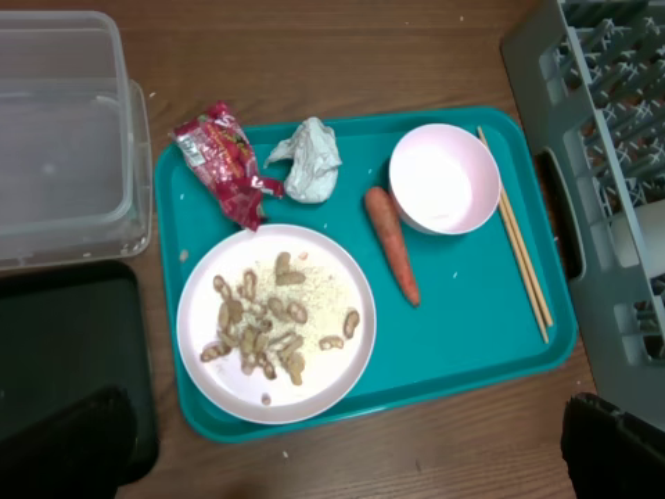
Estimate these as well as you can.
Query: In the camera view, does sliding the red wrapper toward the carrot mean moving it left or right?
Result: Right
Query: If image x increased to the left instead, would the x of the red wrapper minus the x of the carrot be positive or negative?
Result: Positive
